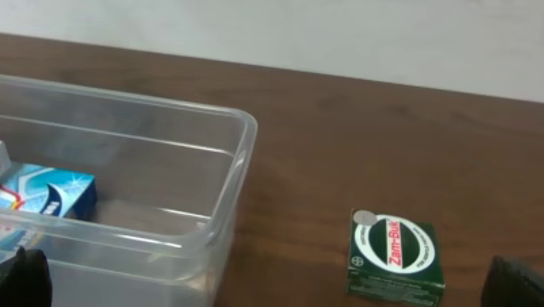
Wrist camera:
### Could a parallel gripper set to 8cm close around the green Zam-Buk box located at (x=394, y=260)? (yes/no)
Yes.

### What depth does the camera see the green Zam-Buk box located at (x=394, y=260) at? (in centimetres) Leave out the unit.
29.4

